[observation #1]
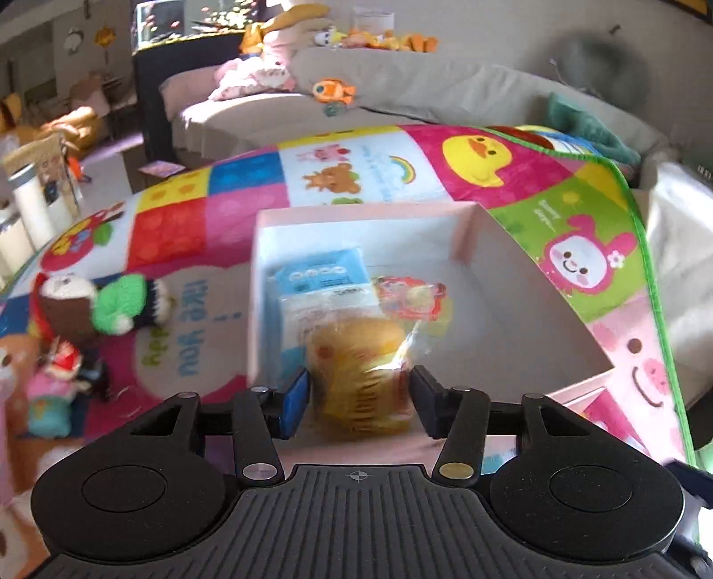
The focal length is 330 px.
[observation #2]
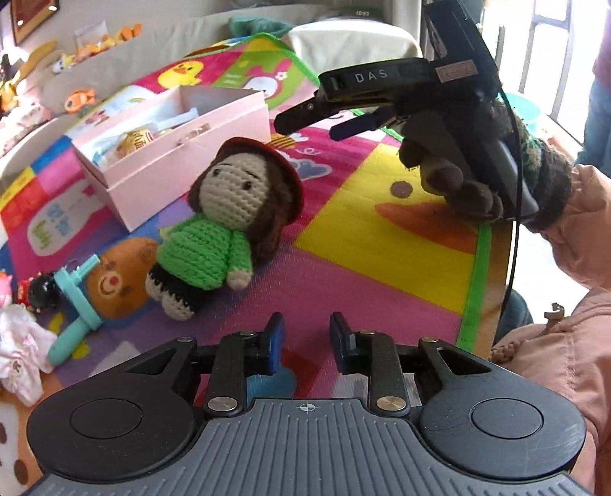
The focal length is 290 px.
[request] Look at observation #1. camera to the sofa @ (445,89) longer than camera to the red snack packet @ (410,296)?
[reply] Yep
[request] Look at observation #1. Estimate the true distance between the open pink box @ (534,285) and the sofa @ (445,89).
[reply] 42.4 in
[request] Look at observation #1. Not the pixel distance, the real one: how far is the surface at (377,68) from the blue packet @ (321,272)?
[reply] 52.7 in
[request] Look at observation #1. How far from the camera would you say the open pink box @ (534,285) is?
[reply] 8.7 in
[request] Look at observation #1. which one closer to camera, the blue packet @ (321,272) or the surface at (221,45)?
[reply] The blue packet @ (321,272)
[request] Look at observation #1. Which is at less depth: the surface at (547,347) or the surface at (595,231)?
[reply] The surface at (547,347)
